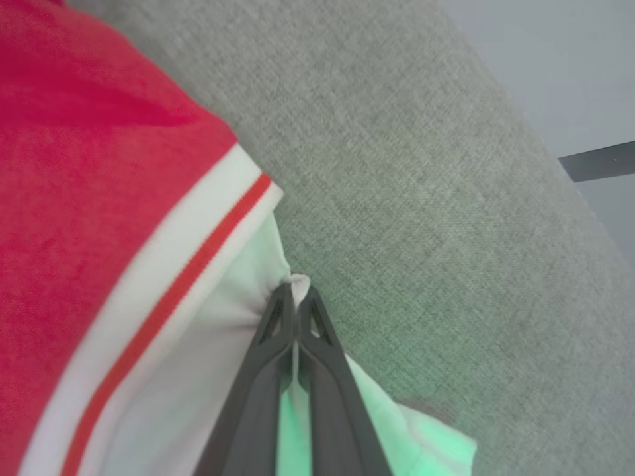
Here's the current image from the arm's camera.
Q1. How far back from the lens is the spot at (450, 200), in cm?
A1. 11.8 centimetres

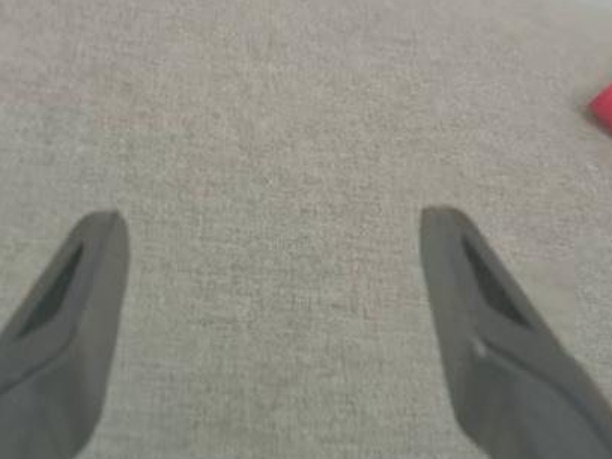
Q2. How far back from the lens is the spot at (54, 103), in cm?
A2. 24.3 centimetres

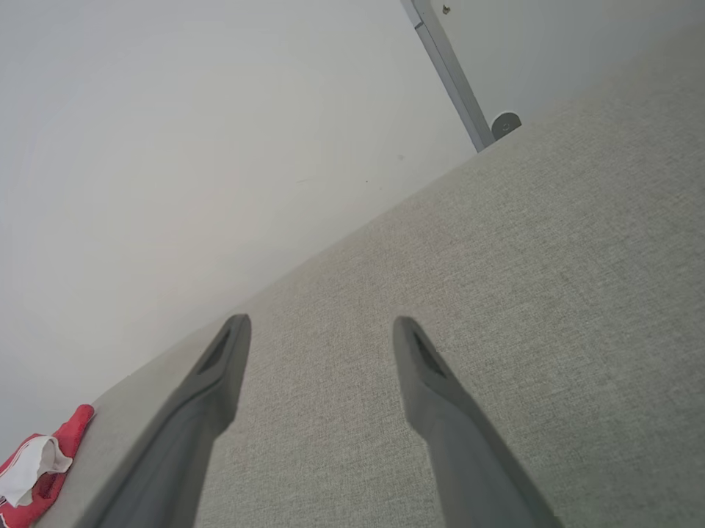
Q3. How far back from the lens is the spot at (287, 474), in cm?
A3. 22.2 centimetres

